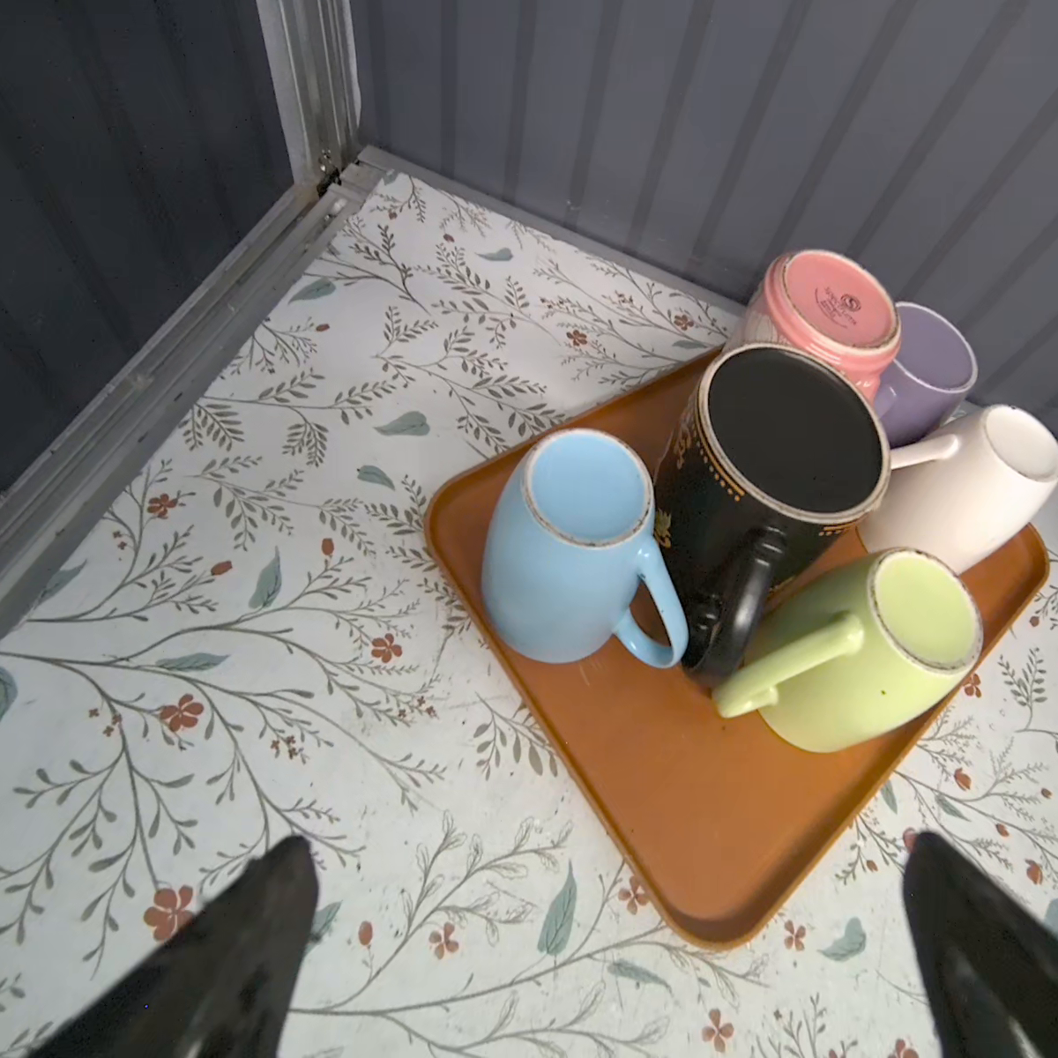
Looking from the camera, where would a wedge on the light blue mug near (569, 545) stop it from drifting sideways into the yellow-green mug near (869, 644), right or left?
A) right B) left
A
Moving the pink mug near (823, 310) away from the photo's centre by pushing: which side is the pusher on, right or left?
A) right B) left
B
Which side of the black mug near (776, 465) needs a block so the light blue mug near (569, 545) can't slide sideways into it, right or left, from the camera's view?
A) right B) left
B
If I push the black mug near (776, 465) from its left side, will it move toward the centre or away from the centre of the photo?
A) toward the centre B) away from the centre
B
